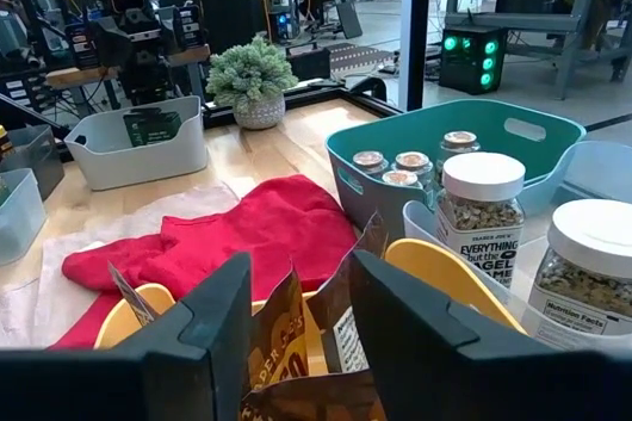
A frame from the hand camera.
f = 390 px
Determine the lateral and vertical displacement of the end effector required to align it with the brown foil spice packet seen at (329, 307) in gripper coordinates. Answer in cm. It's 1.7 cm right and 3.4 cm down.
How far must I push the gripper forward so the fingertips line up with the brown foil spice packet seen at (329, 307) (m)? I'd say 0.032 m.
